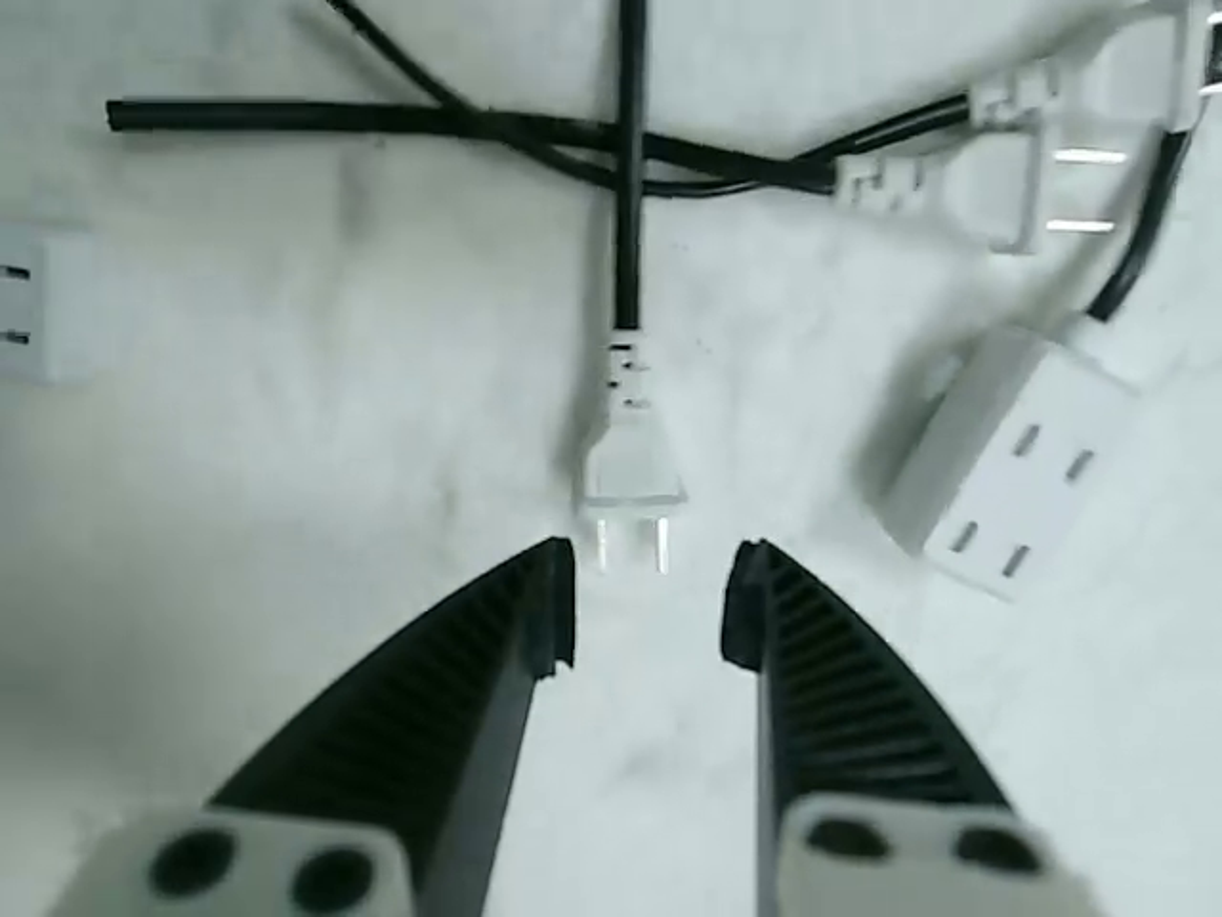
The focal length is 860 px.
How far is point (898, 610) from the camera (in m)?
0.195
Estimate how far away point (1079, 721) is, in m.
0.205
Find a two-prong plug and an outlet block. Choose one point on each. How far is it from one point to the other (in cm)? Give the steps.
Two-prong plug: pixel (631, 465), depth ~ 17.7 cm
Outlet block: pixel (1003, 480), depth ~ 16.3 cm
Difference across the image ~ 7.0 cm
Depth difference = 17.7 - 16.3 = 1.4 cm
Distance = sqrt(difference across the image**2 + depth difference**2) = sqrt(7.0**2 + 1.4**2) = 7.1 cm
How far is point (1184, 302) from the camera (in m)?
0.175
